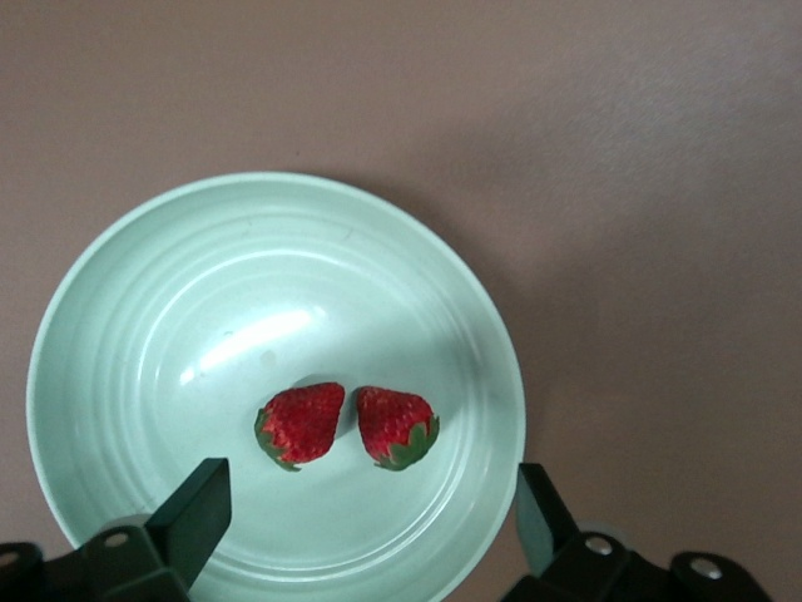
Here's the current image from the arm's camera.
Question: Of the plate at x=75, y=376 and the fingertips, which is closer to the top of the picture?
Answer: The plate at x=75, y=376

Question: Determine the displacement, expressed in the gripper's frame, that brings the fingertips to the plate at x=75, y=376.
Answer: Left by 12.8 centimeters, then up by 2.9 centimeters, then forward by 4.0 centimeters

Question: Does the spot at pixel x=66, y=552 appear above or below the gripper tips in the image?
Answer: Below

